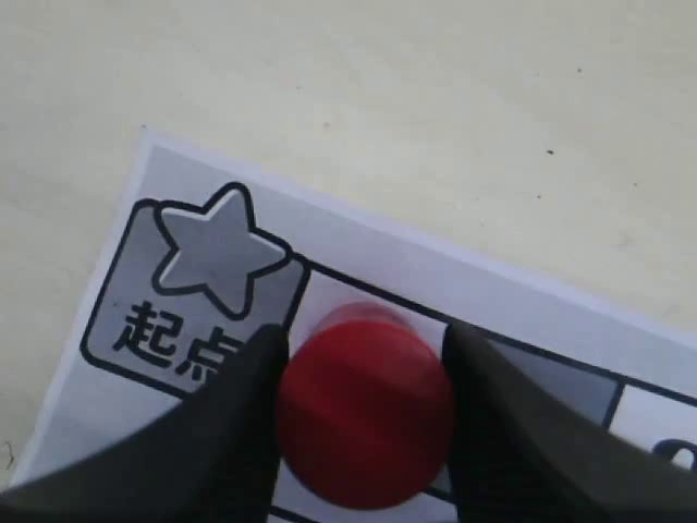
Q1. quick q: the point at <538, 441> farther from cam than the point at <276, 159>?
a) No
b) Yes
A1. a)

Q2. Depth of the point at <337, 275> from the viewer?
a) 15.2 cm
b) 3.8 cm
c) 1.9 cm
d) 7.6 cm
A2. a)

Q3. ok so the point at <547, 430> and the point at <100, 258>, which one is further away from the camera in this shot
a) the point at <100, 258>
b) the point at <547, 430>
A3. a)

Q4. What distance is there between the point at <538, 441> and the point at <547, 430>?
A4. 0.4 cm

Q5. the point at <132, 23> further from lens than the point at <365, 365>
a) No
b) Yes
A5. b)

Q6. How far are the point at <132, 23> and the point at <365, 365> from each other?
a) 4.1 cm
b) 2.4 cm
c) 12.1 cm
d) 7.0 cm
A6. c)

